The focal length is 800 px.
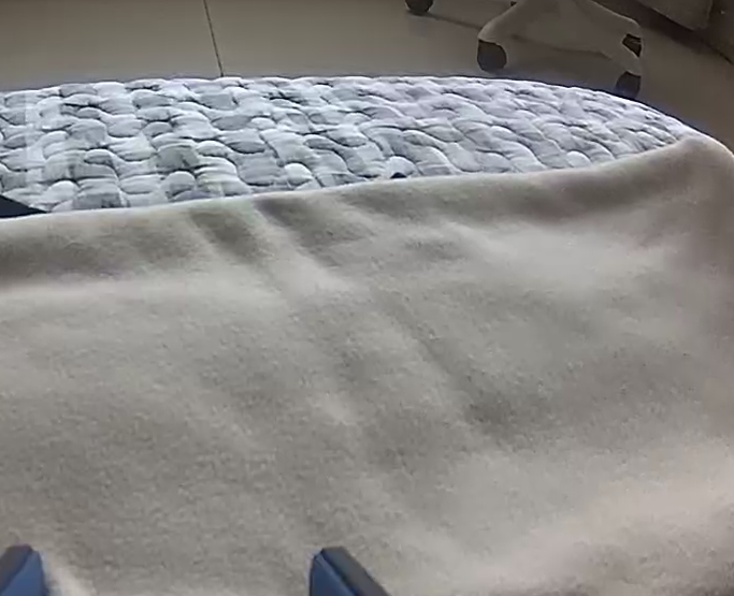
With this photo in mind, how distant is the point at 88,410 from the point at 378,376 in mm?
76

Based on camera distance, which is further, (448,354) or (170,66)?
(170,66)

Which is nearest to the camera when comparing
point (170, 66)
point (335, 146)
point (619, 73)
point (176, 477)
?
point (176, 477)

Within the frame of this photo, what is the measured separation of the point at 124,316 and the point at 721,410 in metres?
0.17

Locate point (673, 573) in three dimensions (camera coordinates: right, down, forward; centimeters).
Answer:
(7.5, 6.1, 17.3)

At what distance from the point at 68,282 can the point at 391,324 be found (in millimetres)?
93

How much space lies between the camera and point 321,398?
202 millimetres

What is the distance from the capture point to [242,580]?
15.9cm

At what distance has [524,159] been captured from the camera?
36.8cm

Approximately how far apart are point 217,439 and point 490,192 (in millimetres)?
141

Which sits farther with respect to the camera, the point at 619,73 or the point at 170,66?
the point at 619,73

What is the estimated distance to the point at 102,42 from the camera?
151.8cm

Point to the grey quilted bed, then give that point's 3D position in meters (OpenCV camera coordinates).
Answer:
[185, 129], at (-0.078, -0.076, 0.345)

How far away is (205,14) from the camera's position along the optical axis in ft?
5.57

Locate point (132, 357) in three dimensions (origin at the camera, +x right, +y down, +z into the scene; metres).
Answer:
(-0.059, 0.015, 0.198)

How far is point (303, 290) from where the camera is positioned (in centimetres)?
23.1

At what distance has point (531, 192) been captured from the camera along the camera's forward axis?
28.3cm

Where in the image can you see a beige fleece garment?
[185,396]

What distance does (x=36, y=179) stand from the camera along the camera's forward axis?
0.971 feet
